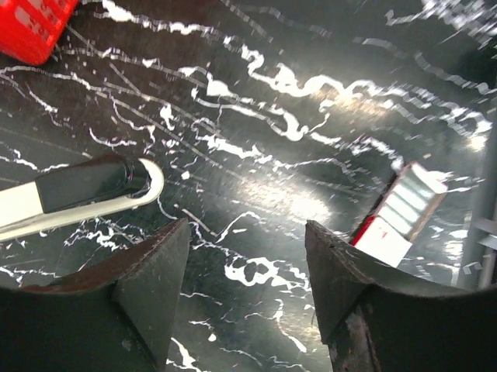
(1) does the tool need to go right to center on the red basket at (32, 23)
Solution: No.
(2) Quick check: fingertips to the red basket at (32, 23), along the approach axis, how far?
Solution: 14.4 cm.
